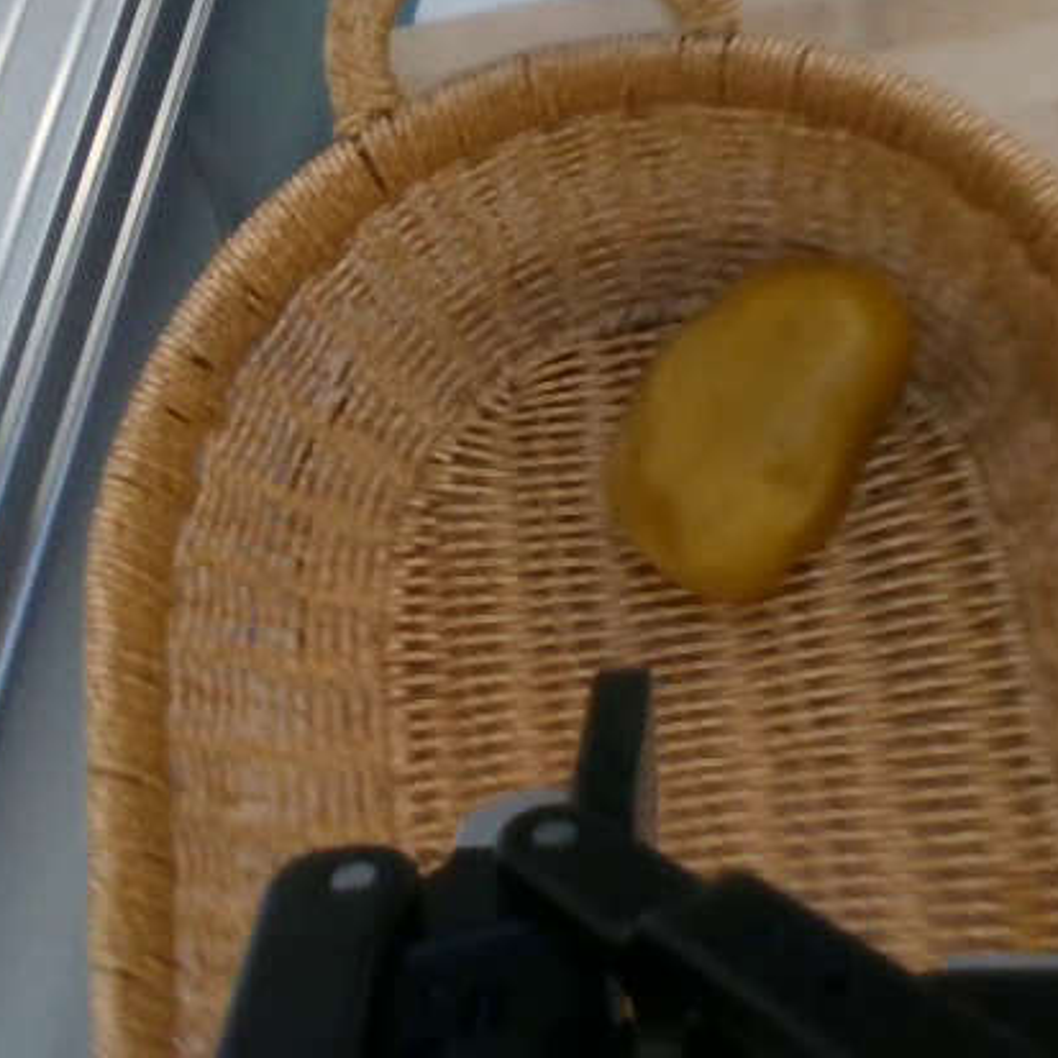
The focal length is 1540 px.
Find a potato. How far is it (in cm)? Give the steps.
Position in the image: (759, 426)
Edges: (668, 580), (843, 261)
Apparent size = √((843 - 668)² + (580 - 261)²) = 364 px
True size ≈ 9.0 cm
Distance = focal length · true size / apparent size = 1540 · 9.0 / 364 = 38.1 cm
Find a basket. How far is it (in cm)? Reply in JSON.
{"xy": [219, 377], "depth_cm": 40.6}
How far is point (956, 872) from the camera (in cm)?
38.0
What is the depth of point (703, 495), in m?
0.369
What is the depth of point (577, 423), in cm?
43.8
